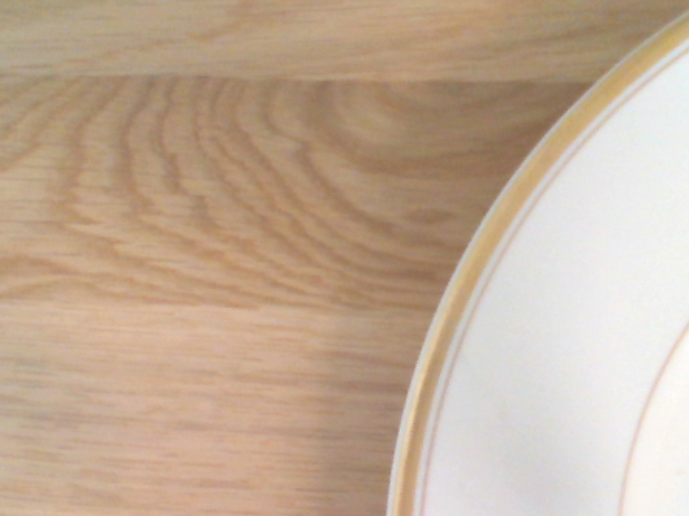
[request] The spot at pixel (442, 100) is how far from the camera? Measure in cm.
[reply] 20.8 centimetres
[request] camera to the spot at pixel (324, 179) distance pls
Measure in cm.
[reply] 20.7 centimetres
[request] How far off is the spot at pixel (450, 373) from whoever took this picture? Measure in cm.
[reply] 17.8 centimetres
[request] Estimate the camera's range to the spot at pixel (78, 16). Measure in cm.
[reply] 21.0 centimetres
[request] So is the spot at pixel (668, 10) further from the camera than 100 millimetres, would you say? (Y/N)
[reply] Y
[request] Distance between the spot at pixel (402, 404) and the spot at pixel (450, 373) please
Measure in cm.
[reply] 2.7 centimetres
